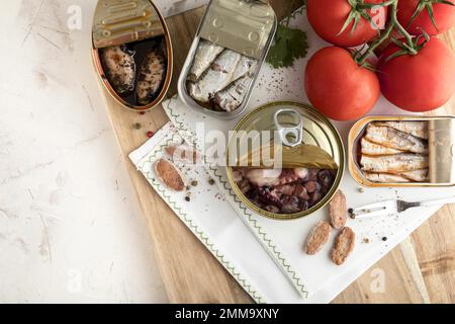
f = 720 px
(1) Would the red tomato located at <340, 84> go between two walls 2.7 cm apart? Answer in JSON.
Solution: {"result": false}
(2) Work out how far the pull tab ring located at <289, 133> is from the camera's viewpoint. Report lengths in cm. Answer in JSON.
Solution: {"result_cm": 61.8}
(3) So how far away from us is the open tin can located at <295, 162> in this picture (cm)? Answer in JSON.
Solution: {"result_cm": 62.3}
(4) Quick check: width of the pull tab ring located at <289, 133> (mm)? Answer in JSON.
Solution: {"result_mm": 22}
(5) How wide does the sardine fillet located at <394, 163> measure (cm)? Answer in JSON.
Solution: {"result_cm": 1.5}
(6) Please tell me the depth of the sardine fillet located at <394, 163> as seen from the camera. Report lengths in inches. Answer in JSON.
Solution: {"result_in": 24.8}
